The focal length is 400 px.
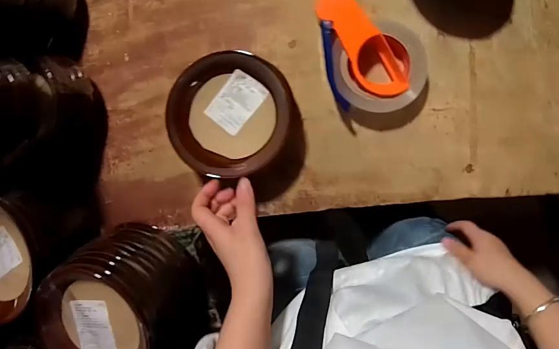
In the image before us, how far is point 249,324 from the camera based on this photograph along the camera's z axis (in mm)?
355

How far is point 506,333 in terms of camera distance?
313mm

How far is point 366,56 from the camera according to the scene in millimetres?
483

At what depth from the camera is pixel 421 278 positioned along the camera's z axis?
1.320ft

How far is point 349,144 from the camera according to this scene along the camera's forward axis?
20.06 inches

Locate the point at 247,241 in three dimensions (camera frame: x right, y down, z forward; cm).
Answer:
(-3.1, 6.3, 37.3)

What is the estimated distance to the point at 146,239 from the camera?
1.508ft

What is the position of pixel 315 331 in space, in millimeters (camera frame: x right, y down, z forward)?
(34, 157, 374)

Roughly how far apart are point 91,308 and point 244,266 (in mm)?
190

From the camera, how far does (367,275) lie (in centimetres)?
44.1

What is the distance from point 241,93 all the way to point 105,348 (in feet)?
1.095

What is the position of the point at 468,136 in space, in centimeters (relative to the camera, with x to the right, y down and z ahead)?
(24.8, -5.9, 48.8)

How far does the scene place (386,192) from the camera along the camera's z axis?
1.688 ft

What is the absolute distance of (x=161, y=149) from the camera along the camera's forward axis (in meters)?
0.540

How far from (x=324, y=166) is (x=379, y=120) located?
9.4 centimetres
